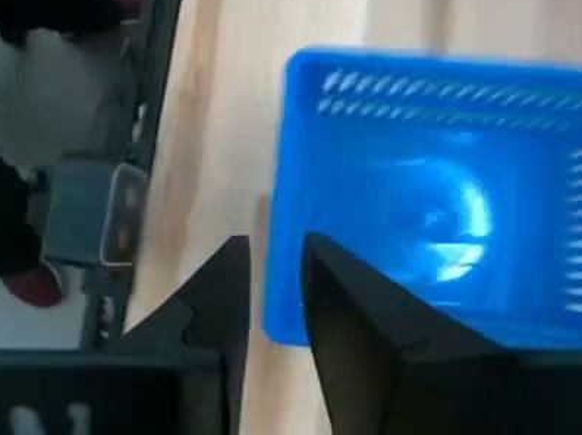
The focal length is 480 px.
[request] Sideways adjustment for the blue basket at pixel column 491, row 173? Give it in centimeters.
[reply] 12.5 centimeters to the right to line up with the blue basket at pixel column 491, row 173.
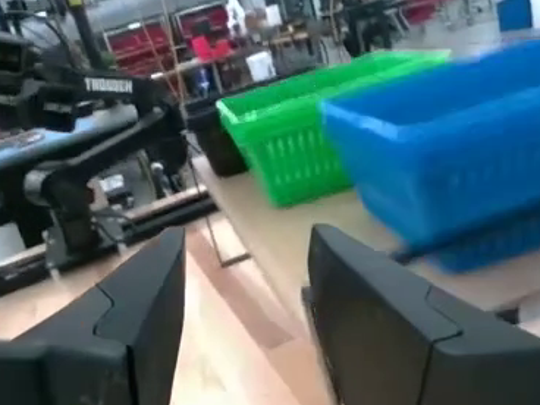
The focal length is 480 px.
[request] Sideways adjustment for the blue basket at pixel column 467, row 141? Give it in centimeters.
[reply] 11.2 centimeters to the right to line up with the blue basket at pixel column 467, row 141.
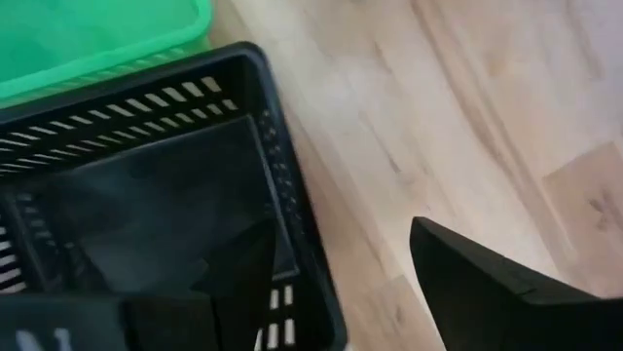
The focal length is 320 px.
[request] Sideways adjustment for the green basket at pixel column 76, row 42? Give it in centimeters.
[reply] 12.8 centimeters to the left to line up with the green basket at pixel column 76, row 42.
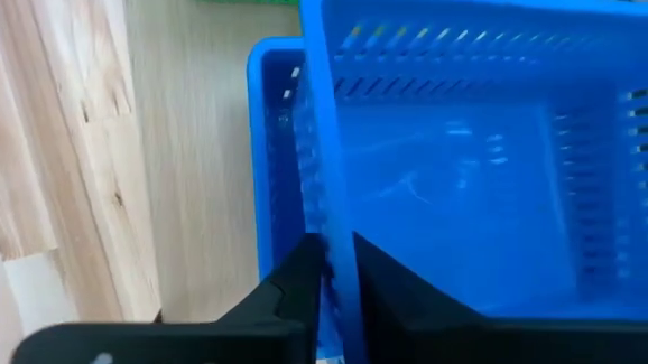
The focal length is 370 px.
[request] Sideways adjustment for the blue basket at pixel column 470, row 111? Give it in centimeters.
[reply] 7.3 centimeters to the right to line up with the blue basket at pixel column 470, row 111.
